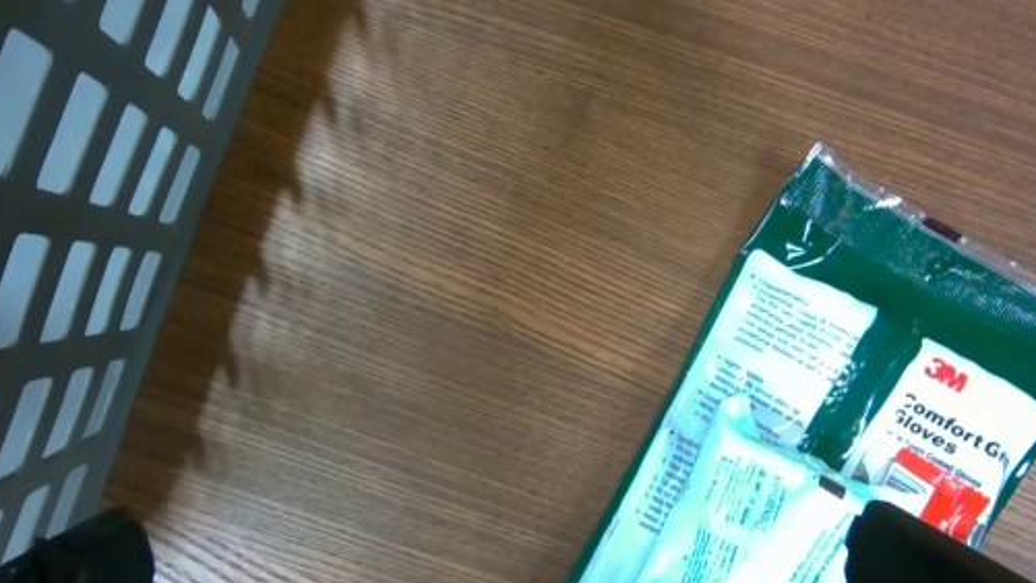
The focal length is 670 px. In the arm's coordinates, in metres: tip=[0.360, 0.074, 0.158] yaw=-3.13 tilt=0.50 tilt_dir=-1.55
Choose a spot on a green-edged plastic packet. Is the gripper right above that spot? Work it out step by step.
Green-edged plastic packet: at (892, 354)
Spot straight below the gripper: (499, 410)
Offset right in the image ≈ 0.149 m
Offset up in the image ≈ 0.023 m
Image right, in the arm's axes = (cos(yaw), sin(yaw)) = (cos(-3.13), sin(-3.13)) = (-1.000, -0.012)
Image up, in the arm's axes = (-sin(yaw), cos(yaw)) = (0.012, -1.000)
Move = offset right × image right + offset up × image up = 0.149 × (-1.000, -0.012) + 0.023 × (0.012, -1.000) = (-0.149, -0.025) m
New position = tip + move = (0.360, 0.074) + (-0.149, -0.025) = (0.211, 0.049) m
Distance to move = √((-0.149)² + (-0.025)²) = 0.151 m
Lined up (within 0.02 m)? 0.151 ≥ 0.02, so no
